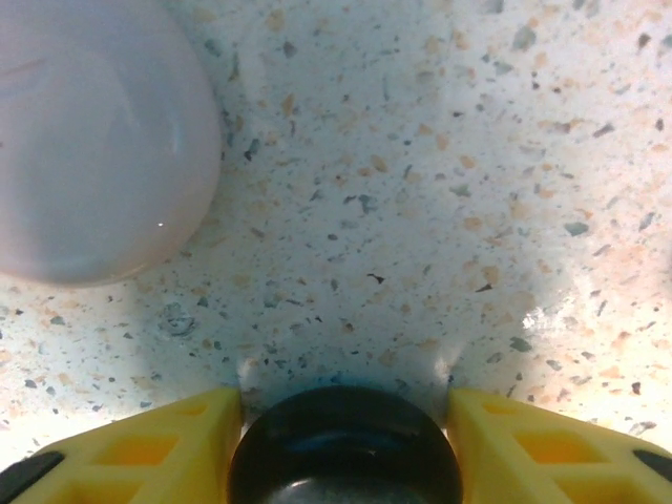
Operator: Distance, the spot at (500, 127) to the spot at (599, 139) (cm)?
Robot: ~1.7 centimeters
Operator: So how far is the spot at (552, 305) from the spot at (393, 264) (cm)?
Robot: ~3.4 centimeters
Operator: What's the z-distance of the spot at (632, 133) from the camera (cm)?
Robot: ~7.0 centimeters
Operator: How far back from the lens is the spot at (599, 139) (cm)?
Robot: ~7.1 centimeters
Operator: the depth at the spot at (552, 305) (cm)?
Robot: ~8.3 centimeters
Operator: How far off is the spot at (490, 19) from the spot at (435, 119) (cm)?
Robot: ~1.7 centimeters
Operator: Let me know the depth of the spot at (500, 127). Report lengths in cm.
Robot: ~7.0 centimeters
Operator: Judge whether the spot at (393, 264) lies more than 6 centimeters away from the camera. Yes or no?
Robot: yes
